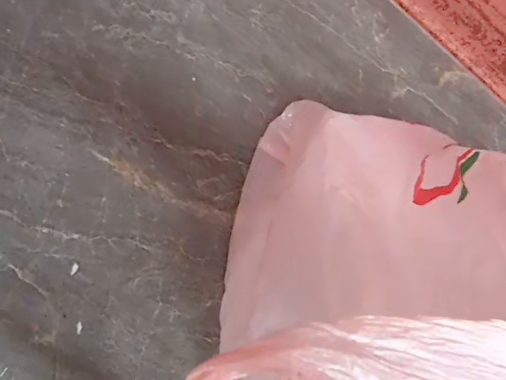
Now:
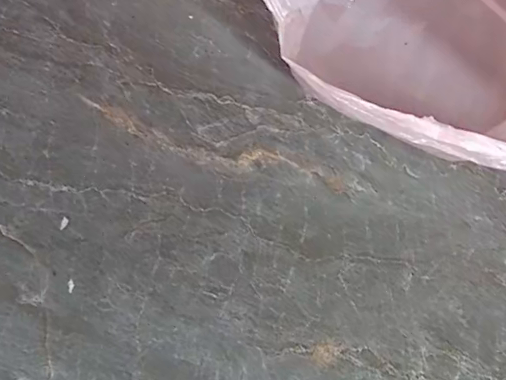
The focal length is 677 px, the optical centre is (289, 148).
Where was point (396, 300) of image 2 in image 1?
hidden
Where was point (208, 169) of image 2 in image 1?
[206, 221]
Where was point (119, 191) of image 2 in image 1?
[125, 240]
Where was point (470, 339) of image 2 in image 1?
out of view
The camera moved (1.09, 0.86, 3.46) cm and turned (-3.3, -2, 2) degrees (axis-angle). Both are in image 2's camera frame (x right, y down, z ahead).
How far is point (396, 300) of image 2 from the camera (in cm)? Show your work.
Same point in image 1: hidden, so can't triangulate
Depth by eye ≈ 41.9 cm
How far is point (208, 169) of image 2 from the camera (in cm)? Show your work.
Same point in image 1: (206, 221)
Lens distortion: small
Corrected for the turn = (206, 221) rotated by (3.3, 2, -2) degrees = (232, 184)
Disparity in x = 232 − 208 = 24 px
Pixels from centre = 232 − 289 = -57 px
Depth = (focal length × move right − pixels from centre × move ahead) / disparity = (677 × 1.09 − (-57) × 3.46) / 24 = (737.93 − (-197.22)) / 24 = 935.15 / 24 = 39.0 cm
